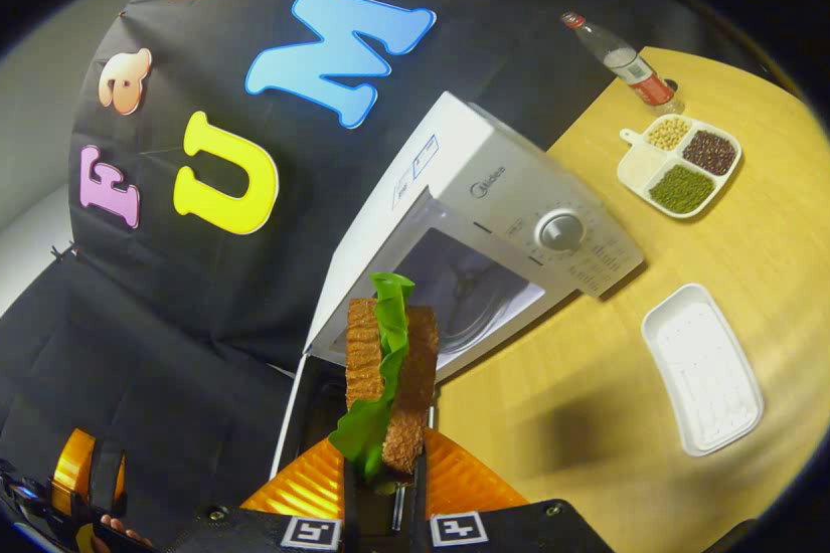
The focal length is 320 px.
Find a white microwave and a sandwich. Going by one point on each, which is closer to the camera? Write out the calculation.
White microwave: pixel (482, 221), depth ≈ 24.8 cm
Sandwich: pixel (392, 337), depth ≈ 12.8 cm
Compare the depths: 12.8 < 24.8
Answer: sandwich
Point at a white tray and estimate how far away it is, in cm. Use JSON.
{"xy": [634, 164], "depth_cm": 28.3}
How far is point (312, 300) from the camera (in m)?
0.892
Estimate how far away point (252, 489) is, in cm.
101.9
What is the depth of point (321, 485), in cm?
8.6
